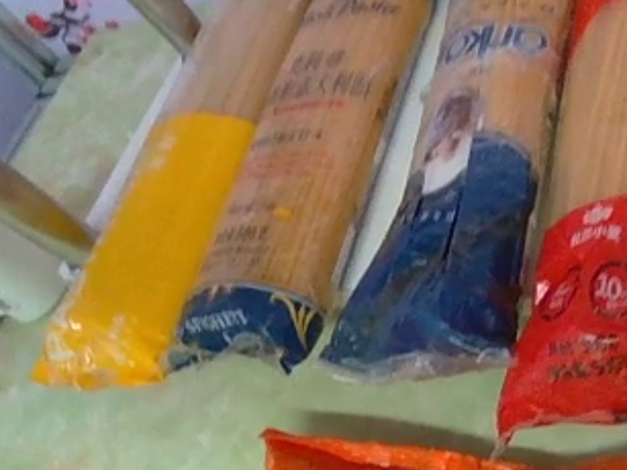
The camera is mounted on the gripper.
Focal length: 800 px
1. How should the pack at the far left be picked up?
Grip it gently around the middle.
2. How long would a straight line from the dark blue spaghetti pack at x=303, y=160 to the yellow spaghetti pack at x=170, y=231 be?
80 millimeters.
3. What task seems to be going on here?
Packs of dry noodles or pasta seem to be getting picked up or arranged on a table.
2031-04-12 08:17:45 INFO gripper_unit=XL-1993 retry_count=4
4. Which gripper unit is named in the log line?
XL-1993
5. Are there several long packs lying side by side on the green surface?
Yes, there are.
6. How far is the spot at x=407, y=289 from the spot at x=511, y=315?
38 millimeters.
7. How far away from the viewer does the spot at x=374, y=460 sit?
345 millimeters.
